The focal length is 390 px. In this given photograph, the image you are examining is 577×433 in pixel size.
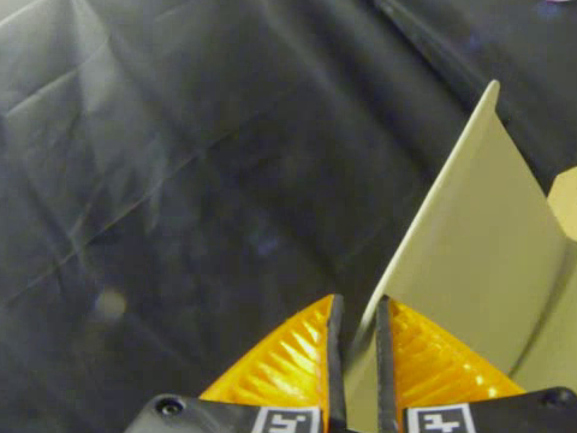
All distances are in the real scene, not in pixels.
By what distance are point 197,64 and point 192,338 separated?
2.282 feet

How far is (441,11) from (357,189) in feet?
2.02

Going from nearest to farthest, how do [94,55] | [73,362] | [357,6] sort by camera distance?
[73,362] → [94,55] → [357,6]

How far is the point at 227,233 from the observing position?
2.613ft

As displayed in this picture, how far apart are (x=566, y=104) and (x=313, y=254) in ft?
2.54

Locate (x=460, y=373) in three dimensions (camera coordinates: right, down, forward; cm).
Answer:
(4.1, 4.9, 8.8)

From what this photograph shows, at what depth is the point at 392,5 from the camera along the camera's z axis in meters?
0.93

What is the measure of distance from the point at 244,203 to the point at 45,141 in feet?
1.66

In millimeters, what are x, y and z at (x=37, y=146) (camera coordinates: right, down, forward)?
(-597, -147, 777)

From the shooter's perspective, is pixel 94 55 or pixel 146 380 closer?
pixel 146 380

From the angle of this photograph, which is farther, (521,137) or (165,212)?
(521,137)

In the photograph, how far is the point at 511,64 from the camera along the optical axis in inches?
33.10

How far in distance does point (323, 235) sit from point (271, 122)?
30.8cm

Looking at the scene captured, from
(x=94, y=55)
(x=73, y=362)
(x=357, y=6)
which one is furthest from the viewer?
(x=357, y=6)

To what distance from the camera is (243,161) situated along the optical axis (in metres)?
0.83

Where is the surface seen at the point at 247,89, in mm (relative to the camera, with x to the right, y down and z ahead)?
(-104, -329, 865)

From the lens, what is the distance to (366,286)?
0.81 metres

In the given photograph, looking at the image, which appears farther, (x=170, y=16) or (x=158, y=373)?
(x=170, y=16)

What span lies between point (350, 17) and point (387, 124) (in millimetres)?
382

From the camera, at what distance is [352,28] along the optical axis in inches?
36.96

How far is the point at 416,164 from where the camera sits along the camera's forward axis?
87.9 centimetres

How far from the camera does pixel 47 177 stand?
768 mm

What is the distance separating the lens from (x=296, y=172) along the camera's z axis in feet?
2.76
